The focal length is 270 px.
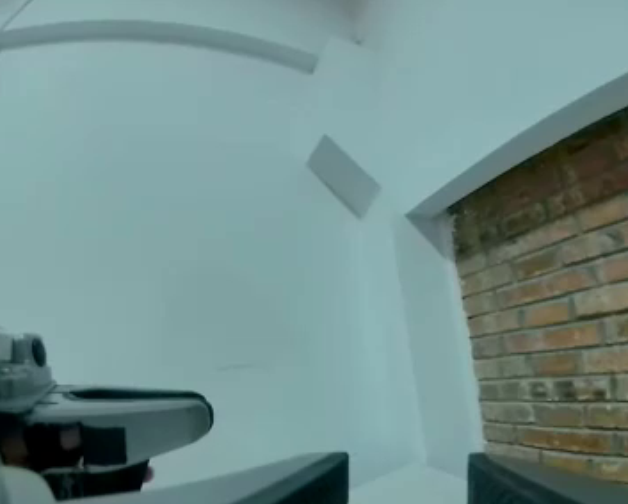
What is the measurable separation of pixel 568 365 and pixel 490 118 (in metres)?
0.555

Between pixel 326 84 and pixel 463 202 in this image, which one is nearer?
pixel 463 202

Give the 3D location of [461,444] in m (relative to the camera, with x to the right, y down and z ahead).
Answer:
(0.354, 0.490, 0.495)

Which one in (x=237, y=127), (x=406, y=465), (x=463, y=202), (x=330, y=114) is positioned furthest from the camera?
(x=237, y=127)

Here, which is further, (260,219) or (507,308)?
(260,219)

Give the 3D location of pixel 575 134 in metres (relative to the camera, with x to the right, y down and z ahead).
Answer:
(0.523, -0.303, 0.403)

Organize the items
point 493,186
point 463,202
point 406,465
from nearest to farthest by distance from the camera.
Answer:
point 406,465 → point 493,186 → point 463,202

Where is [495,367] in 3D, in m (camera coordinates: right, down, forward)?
(0.444, 0.279, 0.519)

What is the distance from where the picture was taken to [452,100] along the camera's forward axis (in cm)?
57.7

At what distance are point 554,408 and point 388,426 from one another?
0.438 metres

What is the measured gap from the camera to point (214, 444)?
49.5 cm

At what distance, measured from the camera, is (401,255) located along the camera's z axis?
2.209ft

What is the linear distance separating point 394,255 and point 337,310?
0.695 feet

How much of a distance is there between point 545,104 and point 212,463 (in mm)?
962

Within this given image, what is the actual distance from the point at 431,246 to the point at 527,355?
1.301 feet

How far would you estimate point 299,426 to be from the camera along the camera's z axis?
1.828 feet

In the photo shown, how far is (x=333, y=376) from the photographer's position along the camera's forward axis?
0.634m

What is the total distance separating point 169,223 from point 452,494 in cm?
85.2

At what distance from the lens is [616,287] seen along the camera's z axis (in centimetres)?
28.7

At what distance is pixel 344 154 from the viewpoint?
748mm

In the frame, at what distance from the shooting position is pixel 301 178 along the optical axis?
0.854 meters

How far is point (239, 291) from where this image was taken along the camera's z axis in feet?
2.168

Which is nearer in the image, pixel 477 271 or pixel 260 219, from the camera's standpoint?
pixel 477 271
